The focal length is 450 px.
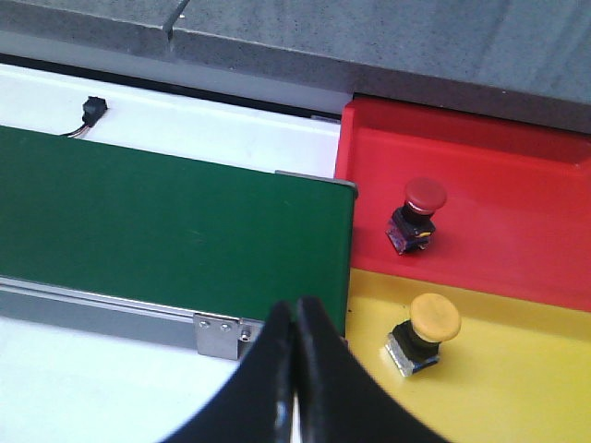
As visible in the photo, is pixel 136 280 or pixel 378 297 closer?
pixel 136 280

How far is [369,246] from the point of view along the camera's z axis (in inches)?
18.24

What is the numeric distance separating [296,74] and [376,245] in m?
0.220

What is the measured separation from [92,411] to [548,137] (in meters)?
0.556

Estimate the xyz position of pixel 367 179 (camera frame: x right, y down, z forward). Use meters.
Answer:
(0.087, -0.036, 0.525)

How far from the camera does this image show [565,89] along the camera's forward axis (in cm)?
51.5

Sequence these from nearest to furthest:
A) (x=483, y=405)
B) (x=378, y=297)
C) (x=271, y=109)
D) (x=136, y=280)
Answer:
1. (x=136, y=280)
2. (x=483, y=405)
3. (x=378, y=297)
4. (x=271, y=109)

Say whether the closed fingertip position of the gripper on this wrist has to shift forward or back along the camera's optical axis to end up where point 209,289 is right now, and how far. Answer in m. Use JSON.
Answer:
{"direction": "forward", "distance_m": 0.224}

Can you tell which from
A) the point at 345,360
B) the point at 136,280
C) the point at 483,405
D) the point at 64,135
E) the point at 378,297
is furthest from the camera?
the point at 64,135

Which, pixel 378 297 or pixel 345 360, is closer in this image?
pixel 345 360

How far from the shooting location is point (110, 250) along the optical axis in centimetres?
35.3

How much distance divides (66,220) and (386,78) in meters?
0.360

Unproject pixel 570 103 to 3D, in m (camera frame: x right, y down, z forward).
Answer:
(0.306, -0.118, 0.506)

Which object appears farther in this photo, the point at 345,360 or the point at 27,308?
the point at 27,308

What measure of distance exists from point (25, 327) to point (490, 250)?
1.447 ft

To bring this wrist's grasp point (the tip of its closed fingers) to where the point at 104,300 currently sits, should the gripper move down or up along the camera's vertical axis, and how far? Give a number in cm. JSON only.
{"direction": "down", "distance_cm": 3.3}

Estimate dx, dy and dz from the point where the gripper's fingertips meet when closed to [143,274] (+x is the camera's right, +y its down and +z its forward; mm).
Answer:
(-115, 16, 227)

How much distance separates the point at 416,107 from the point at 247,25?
0.727 ft

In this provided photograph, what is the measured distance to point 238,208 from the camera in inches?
15.44

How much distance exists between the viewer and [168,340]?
0.385 meters

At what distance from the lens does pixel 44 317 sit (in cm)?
38.8

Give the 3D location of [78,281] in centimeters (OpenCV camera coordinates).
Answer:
(-15.6, 5.2, 33.4)

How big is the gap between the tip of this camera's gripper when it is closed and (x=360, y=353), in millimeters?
297

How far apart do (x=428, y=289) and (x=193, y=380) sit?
218 millimetres

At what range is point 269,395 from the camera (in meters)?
0.072

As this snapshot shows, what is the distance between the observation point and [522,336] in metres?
0.415

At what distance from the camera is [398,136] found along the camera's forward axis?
57.6 cm
